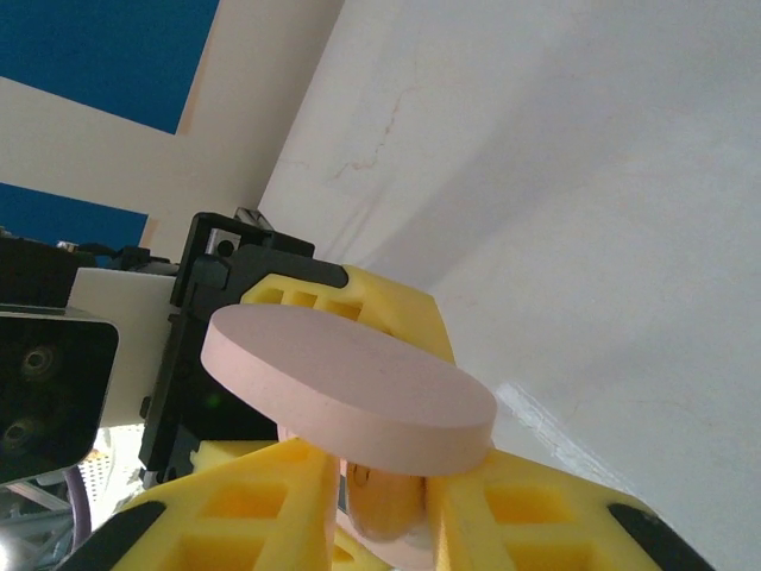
### I want to know how far the lid near (346, 386) is from the camera.
a. 8 centimetres
b. 5 centimetres
a

